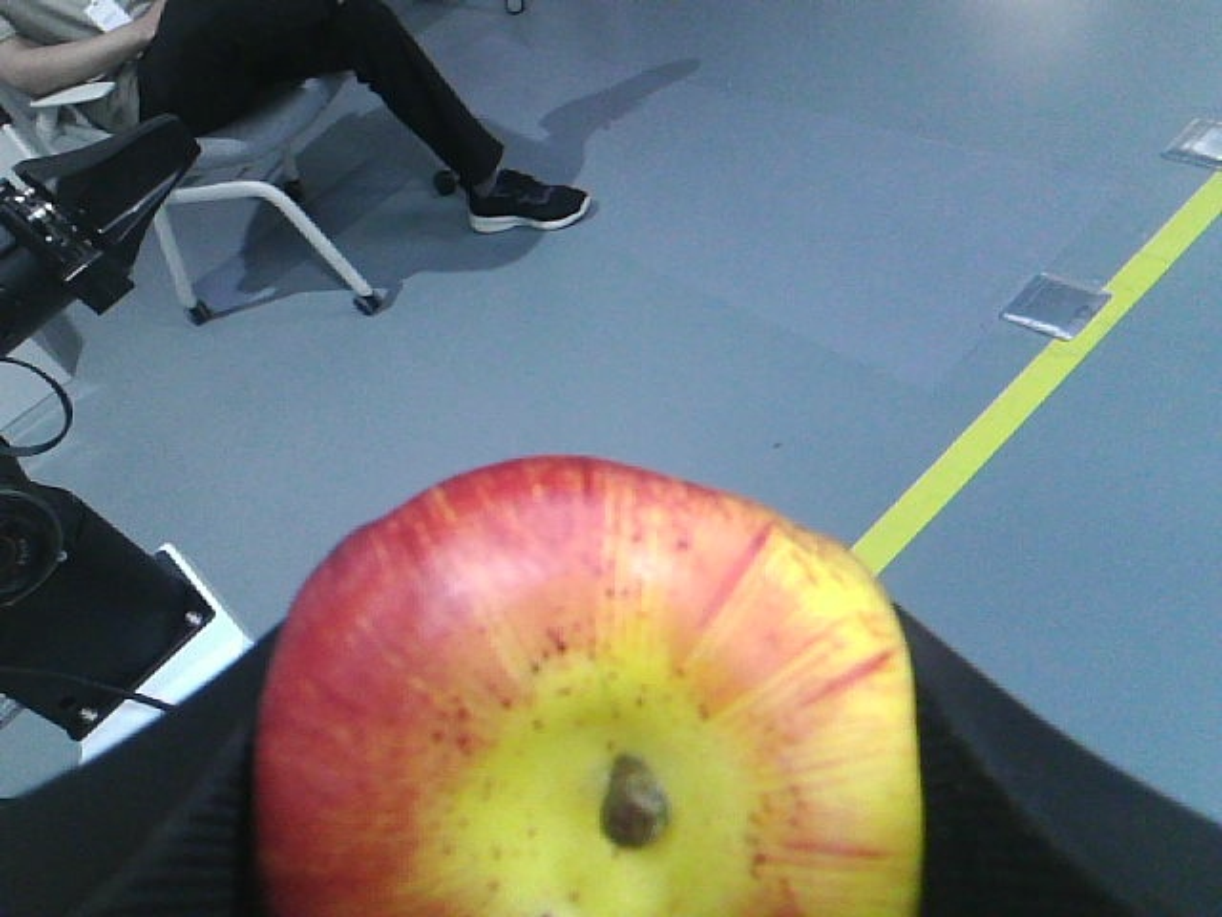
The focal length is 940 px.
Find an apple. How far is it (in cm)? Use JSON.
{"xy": [579, 686], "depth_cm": 9.0}
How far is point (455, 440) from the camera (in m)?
1.765
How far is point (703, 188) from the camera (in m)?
2.059
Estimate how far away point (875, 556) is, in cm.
132.1
